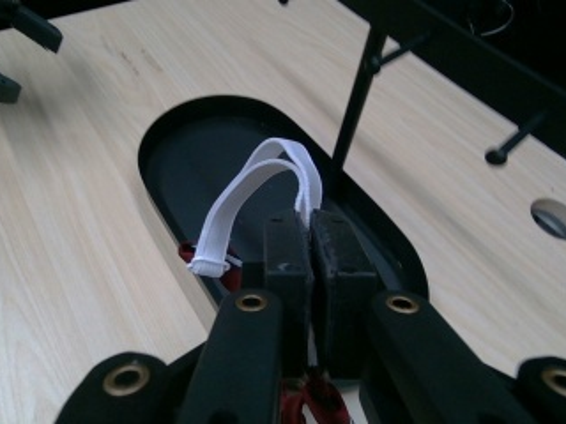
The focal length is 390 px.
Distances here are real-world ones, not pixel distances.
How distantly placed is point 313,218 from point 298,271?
0.094 ft

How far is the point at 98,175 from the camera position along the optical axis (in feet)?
1.152

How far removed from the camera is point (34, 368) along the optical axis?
0.252m

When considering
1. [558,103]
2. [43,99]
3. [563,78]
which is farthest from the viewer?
[563,78]

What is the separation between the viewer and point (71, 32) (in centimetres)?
47.6

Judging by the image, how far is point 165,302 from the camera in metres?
0.289

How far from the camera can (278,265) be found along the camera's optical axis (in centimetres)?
7.7

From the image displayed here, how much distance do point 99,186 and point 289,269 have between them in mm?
319

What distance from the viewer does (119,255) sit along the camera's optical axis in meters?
0.307

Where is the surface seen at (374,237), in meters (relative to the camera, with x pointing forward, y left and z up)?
(0.340, -0.079, -0.022)

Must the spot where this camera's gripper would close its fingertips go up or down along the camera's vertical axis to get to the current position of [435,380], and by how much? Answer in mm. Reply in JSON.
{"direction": "down", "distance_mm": 16}

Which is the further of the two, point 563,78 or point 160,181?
point 563,78

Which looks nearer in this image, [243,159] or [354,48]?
[243,159]

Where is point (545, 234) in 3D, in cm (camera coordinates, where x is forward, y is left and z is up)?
(37.0, -24.5, -2.1)

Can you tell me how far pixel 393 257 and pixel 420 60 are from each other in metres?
0.314

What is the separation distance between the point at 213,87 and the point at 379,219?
9.69 inches

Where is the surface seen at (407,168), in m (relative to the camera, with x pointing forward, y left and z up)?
(0.399, -0.127, 0.044)

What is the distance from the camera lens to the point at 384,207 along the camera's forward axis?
14.45 inches

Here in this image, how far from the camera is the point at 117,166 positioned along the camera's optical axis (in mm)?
360

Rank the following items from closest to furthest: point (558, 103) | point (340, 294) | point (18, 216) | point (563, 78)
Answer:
point (340, 294) < point (558, 103) < point (18, 216) < point (563, 78)

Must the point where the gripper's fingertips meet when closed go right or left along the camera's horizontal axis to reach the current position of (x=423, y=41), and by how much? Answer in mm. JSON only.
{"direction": "right", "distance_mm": 66}

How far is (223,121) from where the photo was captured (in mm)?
403

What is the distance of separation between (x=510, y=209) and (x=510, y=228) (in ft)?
0.079

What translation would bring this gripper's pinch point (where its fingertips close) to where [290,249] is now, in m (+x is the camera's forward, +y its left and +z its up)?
(-0.029, 0.002, -0.002)

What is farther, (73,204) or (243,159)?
(243,159)

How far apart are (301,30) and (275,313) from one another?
1.741 ft

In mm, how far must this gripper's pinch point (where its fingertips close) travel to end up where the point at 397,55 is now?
122
